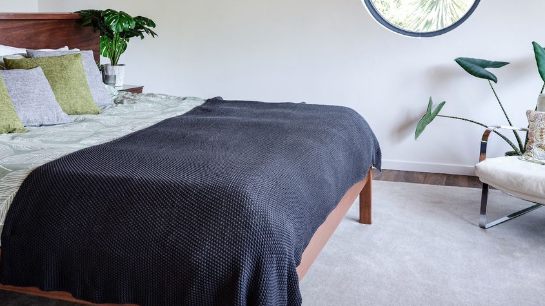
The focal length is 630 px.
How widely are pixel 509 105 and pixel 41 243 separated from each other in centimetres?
380

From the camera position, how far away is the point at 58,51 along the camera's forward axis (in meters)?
3.97

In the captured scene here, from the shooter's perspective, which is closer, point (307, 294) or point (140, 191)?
point (140, 191)

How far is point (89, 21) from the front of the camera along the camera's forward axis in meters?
4.77

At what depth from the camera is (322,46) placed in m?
5.26

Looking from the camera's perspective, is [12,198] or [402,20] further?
[402,20]

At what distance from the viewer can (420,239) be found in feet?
11.8

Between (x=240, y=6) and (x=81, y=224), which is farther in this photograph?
(x=240, y=6)

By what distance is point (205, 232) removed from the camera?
193 cm

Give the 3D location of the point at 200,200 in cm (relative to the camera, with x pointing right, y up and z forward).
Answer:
(-23, -15, 199)

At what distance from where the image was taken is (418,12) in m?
5.24

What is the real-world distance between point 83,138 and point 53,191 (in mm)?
784

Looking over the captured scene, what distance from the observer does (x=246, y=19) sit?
5.44 meters

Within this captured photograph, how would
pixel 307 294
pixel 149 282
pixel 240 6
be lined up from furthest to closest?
pixel 240 6
pixel 307 294
pixel 149 282

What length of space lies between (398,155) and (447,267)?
6.91 ft

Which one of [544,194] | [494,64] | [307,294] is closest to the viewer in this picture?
[307,294]

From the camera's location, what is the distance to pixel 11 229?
2.18m

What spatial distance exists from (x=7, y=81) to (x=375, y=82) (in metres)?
2.94

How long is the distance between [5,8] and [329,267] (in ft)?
14.1

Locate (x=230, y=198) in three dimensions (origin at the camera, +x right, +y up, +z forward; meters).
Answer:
(-0.13, -0.14, 1.98)

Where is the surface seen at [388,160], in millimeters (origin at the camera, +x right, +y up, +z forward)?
(969, -63, 5261)

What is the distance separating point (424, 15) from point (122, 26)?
2466 millimetres

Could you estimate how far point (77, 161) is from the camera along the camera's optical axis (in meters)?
2.34
